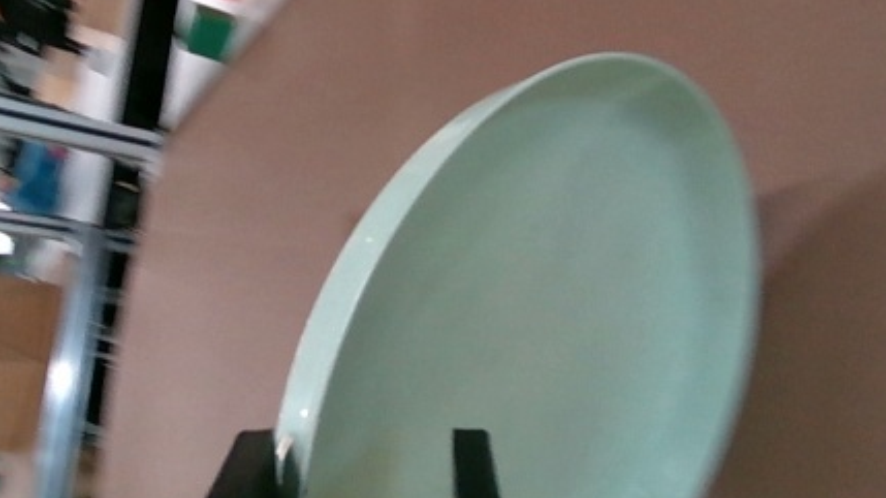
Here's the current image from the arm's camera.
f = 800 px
1. is the gripper right of the mint-green plate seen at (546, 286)
no
2. quick one: wrist camera frame, up or down for the fingers to point at the mint-green plate
up
3. what's the forward distance to the mint-green plate from the fingertips along the approach axis
(in cm)
4.1 cm
